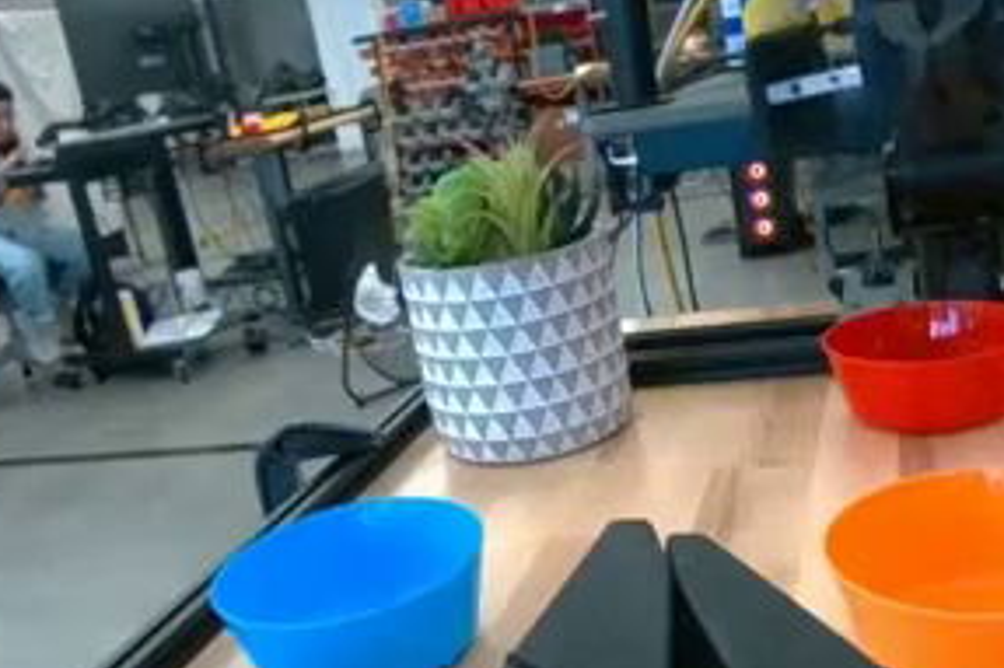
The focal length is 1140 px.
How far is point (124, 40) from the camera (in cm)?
440.7
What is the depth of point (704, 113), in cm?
109.0
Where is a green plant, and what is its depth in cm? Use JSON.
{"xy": [505, 211], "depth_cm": 62.6}
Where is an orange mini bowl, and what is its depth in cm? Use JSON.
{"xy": [995, 561], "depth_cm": 40.0}
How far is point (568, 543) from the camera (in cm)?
48.3
